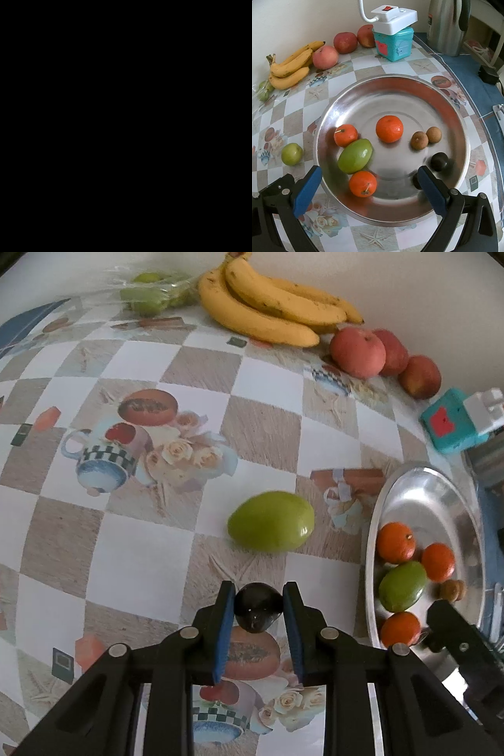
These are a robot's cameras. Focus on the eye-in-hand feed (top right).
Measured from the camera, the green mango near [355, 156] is 0.14 m away.
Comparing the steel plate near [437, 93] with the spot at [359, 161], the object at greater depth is the steel plate near [437, 93].
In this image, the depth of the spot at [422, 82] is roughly 0.18 m.
